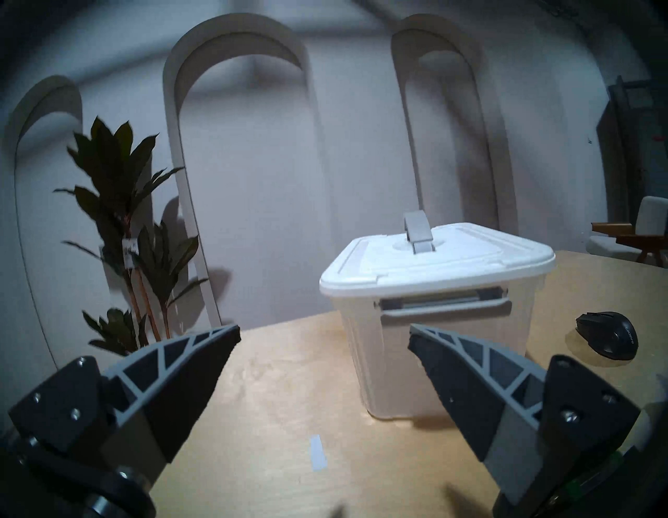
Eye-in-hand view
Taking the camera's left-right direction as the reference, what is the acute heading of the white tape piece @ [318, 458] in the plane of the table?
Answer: 75°
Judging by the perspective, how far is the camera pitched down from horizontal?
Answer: 11°
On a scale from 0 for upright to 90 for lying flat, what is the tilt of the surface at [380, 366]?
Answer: 8°
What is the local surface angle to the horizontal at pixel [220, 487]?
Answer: 0°
